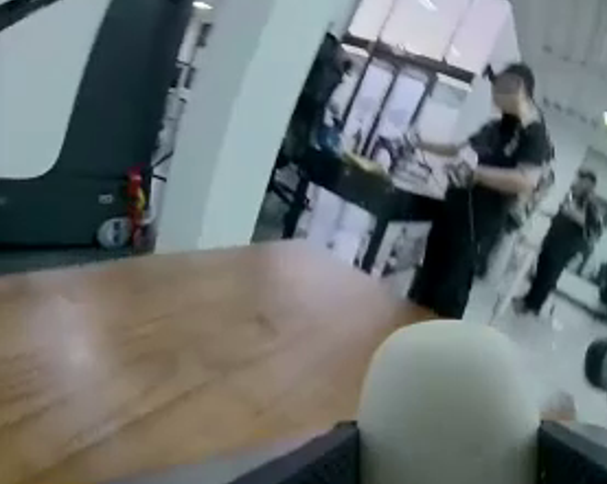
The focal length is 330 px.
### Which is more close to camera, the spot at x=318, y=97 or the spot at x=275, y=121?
the spot at x=275, y=121

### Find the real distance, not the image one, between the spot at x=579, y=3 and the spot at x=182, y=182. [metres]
3.39 m

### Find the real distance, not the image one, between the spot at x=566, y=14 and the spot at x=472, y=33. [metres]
3.50 m

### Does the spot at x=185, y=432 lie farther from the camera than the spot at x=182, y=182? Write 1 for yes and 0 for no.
0

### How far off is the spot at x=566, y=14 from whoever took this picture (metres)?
2.17 m

